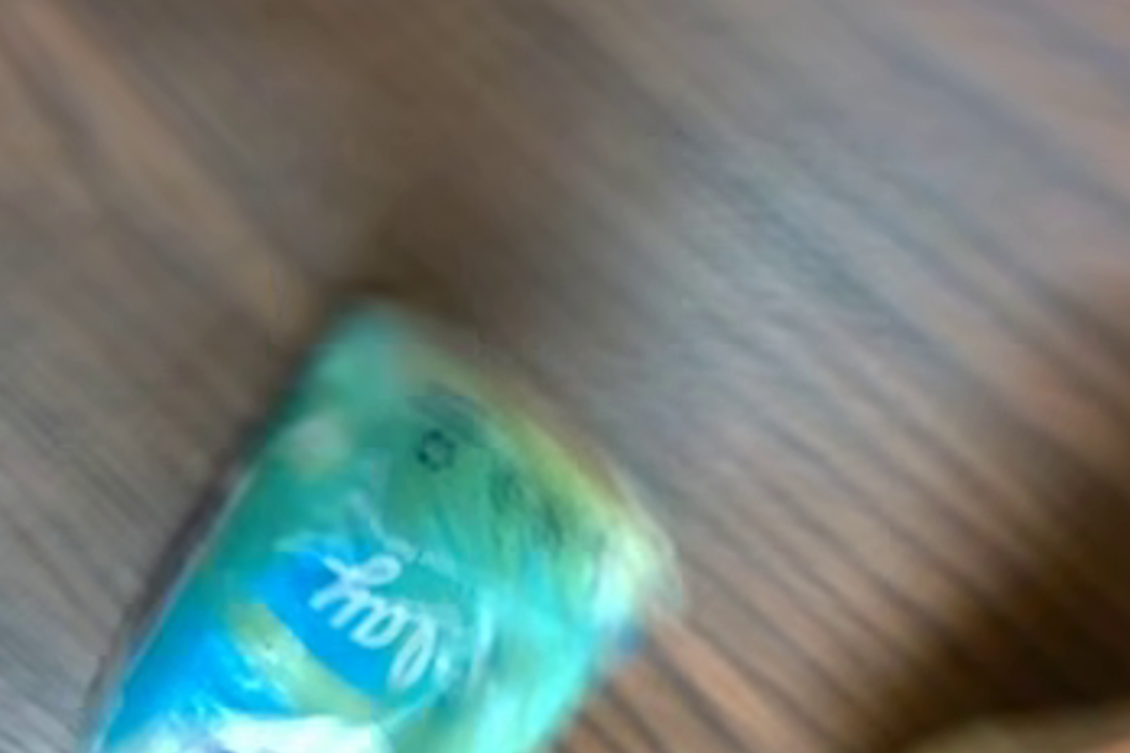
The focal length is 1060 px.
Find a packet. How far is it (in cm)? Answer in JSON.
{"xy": [433, 563], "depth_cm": 12.8}
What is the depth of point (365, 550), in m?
0.128
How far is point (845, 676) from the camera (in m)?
0.171
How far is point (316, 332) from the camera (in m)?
0.149
